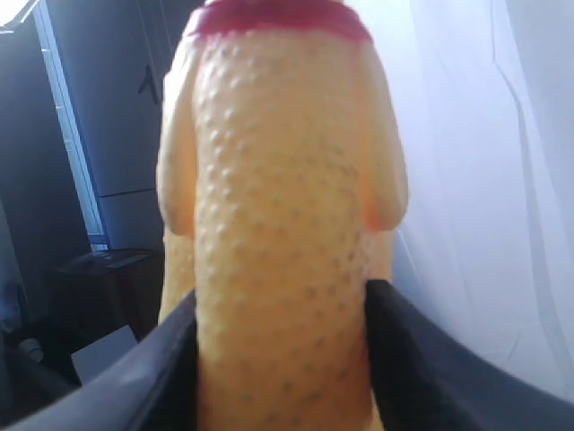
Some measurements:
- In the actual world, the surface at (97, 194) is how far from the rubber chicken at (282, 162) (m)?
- 2.398 meters.
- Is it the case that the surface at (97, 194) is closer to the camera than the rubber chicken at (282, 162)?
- No.
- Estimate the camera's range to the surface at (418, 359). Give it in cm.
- 7.9 centimeters.
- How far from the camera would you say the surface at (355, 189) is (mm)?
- 100 millimeters.
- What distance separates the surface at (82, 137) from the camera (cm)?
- 225.5 centimeters.
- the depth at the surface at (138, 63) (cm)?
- 176.7 centimeters.
